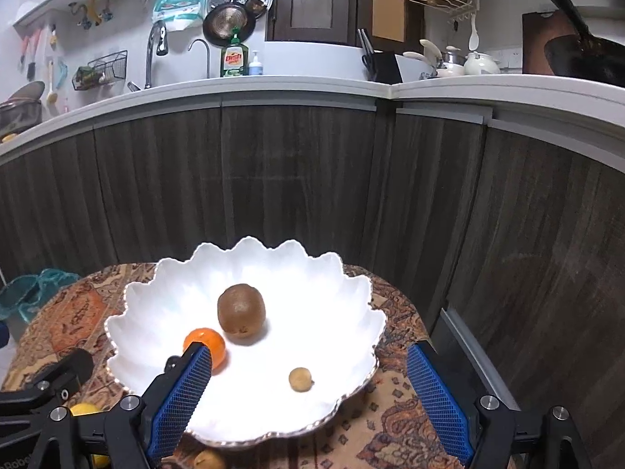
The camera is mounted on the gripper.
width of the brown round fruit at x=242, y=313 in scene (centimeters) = 5.2
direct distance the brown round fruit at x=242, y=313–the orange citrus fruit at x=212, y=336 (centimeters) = 4.1
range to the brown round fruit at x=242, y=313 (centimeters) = 28.9
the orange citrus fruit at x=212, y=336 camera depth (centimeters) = 26.3
